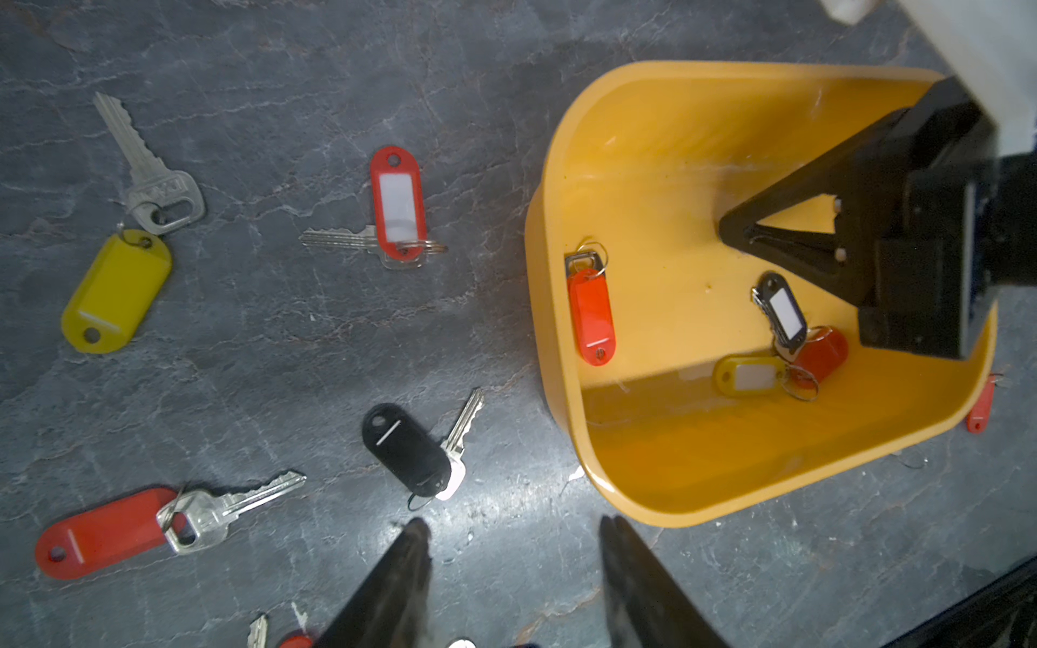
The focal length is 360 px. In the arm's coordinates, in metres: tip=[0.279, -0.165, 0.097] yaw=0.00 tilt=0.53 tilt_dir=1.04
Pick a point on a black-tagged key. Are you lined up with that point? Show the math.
Black-tagged key: pixel (397, 441)
Where the gripper would land: (463, 432)
Offset right in the image: about -0.031 m
Offset up in the image: about -0.001 m
Image right, in the arm's axes = (cos(yaw), sin(yaw)) = (cos(0.00), sin(0.00)) = (1.000, 0.000)
Image up, in the arm's axes = (-sin(yaw), cos(yaw)) = (0.000, 1.000)
Move = offset right * image right + offset up * image up = -0.031 * (1.000, 0.000) + (-0.001) * (0.000, 1.000) = (-0.031, -0.001) m
Target = tip + move = (0.279, -0.165) + (-0.031, -0.001) = (0.248, -0.166) m
Distance to move = sqrt((-0.031)^2 + (-0.001)^2) = 0.031 m
Lined up (within 0.02 m)? 0.031 >= 0.02, so no
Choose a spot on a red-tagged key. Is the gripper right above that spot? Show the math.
Red-tagged key: pixel (102, 536)
Where the gripper would land: (463, 432)
Offset right in the image: about -0.143 m
Offset up in the image: about -0.026 m
Image right, in the arm's axes = (cos(yaw), sin(yaw)) = (cos(0.00), sin(0.00)) = (1.000, 0.000)
Image up, in the arm's axes = (-sin(yaw), cos(yaw)) = (0.000, 1.000)
Move = offset right * image right + offset up * image up = -0.143 * (1.000, 0.000) + (-0.026) * (0.000, 1.000) = (-0.143, -0.026) m
Target = tip + move = (0.279, -0.165) + (-0.143, -0.026) = (0.136, -0.191) m
Distance to move = sqrt((-0.143)^2 + (-0.026)^2) = 0.145 m
Lined up (within 0.02 m)? 0.145 >= 0.02, so no
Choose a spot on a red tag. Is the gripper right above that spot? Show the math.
Red tag: pixel (394, 165)
Where the gripper would land: (463, 432)
Offset right in the image: about -0.031 m
Offset up in the image: about 0.120 m
Image right, in the arm's axes = (cos(yaw), sin(yaw)) = (cos(0.00), sin(0.00)) = (1.000, 0.000)
Image up, in the arm's axes = (-sin(yaw), cos(yaw)) = (0.000, 1.000)
Move = offset right * image right + offset up * image up = -0.031 * (1.000, 0.000) + 0.120 * (0.000, 1.000) = (-0.031, 0.120) m
Target = tip + move = (0.279, -0.165) + (-0.031, 0.120) = (0.248, -0.045) m
Distance to move = sqrt((-0.031)^2 + 0.120^2) = 0.124 m
Lined up (within 0.02 m)? 0.124 >= 0.02, so no
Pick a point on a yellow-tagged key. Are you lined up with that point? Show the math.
Yellow-tagged key: pixel (127, 273)
Where the gripper would land: (463, 432)
Offset right in the image: about -0.131 m
Offset up in the image: about 0.071 m
Image right, in the arm's axes = (cos(yaw), sin(yaw)) = (cos(0.00), sin(0.00)) = (1.000, 0.000)
Image up, in the arm's axes = (-sin(yaw), cos(yaw)) = (0.000, 1.000)
Move = offset right * image right + offset up * image up = -0.131 * (1.000, 0.000) + 0.071 * (0.000, 1.000) = (-0.131, 0.071) m
Target = tip + move = (0.279, -0.165) + (-0.131, 0.071) = (0.148, -0.094) m
Distance to move = sqrt((-0.131)^2 + 0.071^2) = 0.149 m
Lined up (within 0.02 m)? 0.149 >= 0.02, so no
